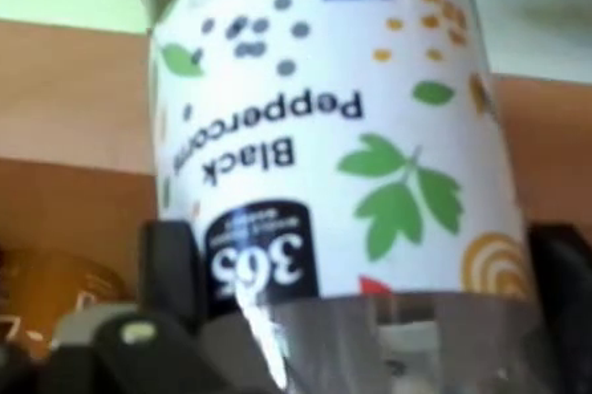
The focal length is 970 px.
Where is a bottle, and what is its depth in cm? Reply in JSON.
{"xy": [335, 182], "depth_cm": 14.5}
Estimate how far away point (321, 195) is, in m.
0.144
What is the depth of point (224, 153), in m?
0.154
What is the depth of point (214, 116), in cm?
15.8
